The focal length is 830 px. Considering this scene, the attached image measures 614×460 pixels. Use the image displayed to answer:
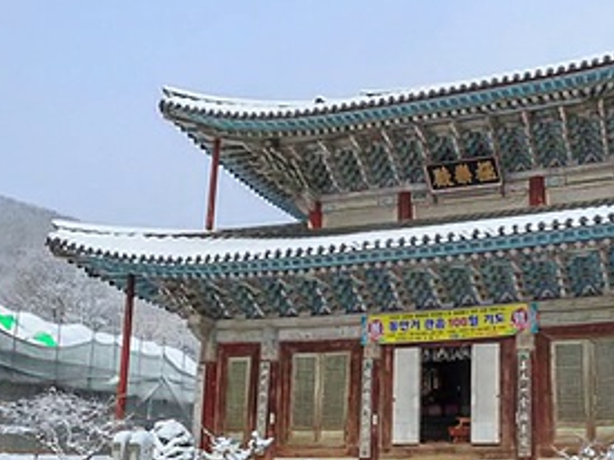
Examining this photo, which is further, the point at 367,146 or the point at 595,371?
the point at 367,146

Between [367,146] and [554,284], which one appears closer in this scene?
[554,284]

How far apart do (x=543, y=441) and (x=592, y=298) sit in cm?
253

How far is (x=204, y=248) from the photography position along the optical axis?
636 inches

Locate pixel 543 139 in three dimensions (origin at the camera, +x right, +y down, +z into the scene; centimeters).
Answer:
(435, -167, 1487)

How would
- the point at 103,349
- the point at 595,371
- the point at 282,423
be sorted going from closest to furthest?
the point at 595,371 < the point at 282,423 < the point at 103,349

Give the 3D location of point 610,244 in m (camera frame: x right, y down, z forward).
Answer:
(4.59, 0.23, 12.10)

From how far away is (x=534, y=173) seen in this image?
15.2m

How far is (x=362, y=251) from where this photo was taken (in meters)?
13.8

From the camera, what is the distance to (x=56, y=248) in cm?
1602

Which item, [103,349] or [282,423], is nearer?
[282,423]

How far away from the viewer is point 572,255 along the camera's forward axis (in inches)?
506

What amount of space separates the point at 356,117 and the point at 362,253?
296 cm

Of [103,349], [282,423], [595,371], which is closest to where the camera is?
[595,371]

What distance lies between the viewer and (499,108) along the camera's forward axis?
14325mm

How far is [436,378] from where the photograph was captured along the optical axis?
764 inches

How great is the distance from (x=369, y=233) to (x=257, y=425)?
419 cm

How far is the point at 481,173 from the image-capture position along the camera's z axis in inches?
609

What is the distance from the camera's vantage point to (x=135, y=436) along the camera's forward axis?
12448 millimetres

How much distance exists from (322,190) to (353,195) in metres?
0.72

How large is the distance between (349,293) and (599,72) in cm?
595

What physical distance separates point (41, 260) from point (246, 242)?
50953 millimetres

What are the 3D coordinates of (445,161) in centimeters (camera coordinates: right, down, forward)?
(264, -130, 1565)
